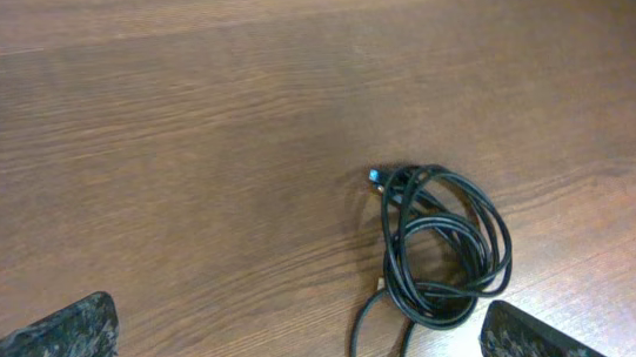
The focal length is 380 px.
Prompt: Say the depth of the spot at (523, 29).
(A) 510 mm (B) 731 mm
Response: A

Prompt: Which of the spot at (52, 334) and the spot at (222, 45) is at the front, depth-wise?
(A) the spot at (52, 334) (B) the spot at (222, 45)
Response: A

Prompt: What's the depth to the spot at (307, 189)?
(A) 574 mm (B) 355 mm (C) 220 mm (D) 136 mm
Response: B

